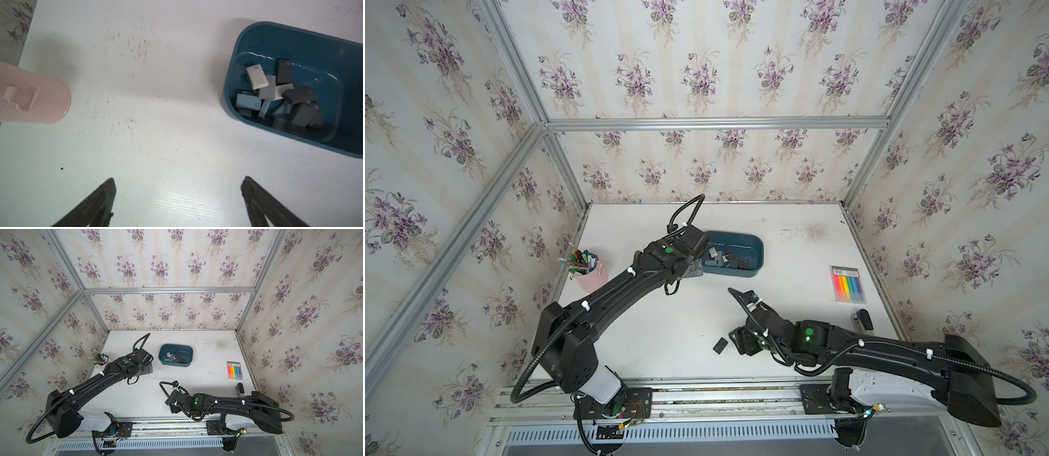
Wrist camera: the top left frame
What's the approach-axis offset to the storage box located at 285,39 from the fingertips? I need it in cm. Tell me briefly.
18.9 centimetres forward.
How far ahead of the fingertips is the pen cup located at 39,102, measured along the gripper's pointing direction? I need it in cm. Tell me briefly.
14.0 centimetres from the fingertips.
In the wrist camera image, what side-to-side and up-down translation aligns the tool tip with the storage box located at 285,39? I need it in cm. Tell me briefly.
Just 18.4 centimetres right and 9.4 centimetres up.
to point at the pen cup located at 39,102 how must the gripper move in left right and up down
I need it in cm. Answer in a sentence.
Go 24.2 centimetres left and 0.2 centimetres up.
